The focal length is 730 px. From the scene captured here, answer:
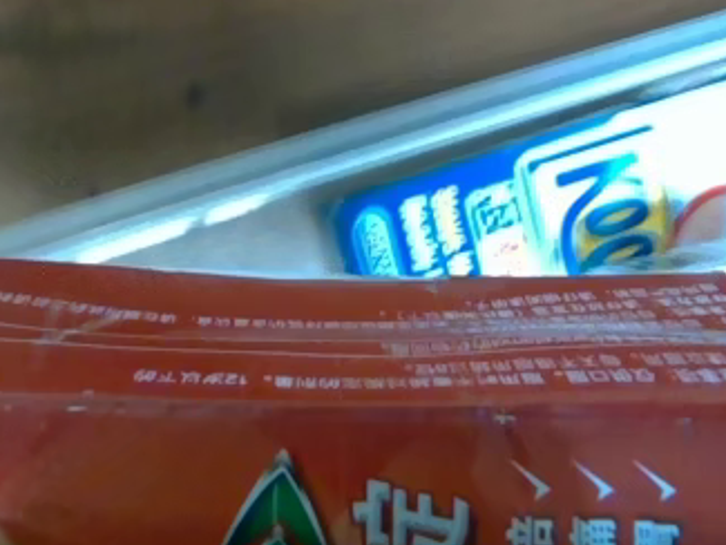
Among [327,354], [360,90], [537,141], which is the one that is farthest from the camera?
[360,90]

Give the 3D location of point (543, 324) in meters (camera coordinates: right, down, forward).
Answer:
(0.018, 0.005, 0.073)

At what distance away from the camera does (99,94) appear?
0.609ft

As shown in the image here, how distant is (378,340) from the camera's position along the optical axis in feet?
0.224

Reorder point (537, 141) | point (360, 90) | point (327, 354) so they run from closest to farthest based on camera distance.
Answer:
point (327, 354) < point (537, 141) < point (360, 90)

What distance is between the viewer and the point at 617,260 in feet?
0.620

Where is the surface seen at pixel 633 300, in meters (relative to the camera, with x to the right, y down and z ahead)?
(0.029, 0.003, 0.081)

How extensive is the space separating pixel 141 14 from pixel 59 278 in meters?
0.131

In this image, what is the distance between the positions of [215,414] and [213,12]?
160 mm

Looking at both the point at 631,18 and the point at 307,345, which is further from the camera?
the point at 631,18

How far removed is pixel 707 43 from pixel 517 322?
0.190 metres

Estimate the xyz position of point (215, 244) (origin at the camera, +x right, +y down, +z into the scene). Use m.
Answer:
(-0.041, -0.008, 0.197)

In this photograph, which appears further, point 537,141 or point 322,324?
point 537,141

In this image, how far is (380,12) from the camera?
0.201 meters

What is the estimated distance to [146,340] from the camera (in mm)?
64

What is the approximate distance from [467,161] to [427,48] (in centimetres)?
4.6

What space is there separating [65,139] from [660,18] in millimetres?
175

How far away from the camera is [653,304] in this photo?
0.079 metres

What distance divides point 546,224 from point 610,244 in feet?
0.061

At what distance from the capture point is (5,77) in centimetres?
18.0

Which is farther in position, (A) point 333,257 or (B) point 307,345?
(A) point 333,257

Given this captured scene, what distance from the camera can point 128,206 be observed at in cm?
19.0

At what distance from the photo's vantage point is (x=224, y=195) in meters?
0.196
